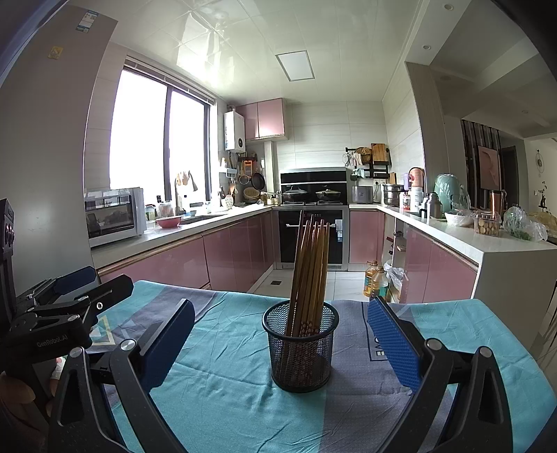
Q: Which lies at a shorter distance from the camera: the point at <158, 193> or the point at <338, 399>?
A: The point at <338, 399> sits closer.
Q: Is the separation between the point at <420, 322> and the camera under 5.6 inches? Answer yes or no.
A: No
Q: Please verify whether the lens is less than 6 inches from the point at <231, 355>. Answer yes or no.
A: No
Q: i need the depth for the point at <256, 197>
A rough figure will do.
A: 114 inches, roughly.
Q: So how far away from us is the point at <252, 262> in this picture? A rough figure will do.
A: 80 inches from the camera.
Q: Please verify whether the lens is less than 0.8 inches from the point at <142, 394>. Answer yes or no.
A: No
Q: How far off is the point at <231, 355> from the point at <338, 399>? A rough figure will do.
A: I get 7 inches.
